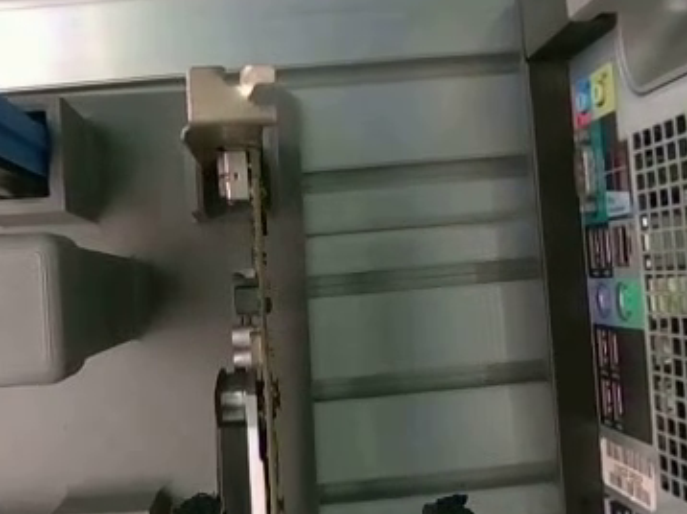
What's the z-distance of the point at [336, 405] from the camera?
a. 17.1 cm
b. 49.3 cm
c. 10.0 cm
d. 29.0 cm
d
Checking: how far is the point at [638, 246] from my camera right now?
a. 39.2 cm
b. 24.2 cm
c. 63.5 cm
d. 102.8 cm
b
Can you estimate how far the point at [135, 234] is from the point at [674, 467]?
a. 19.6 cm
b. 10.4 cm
a
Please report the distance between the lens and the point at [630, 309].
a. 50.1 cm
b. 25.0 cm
b
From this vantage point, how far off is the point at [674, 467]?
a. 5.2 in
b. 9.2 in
b
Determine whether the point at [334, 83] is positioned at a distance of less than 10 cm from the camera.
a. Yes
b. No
b
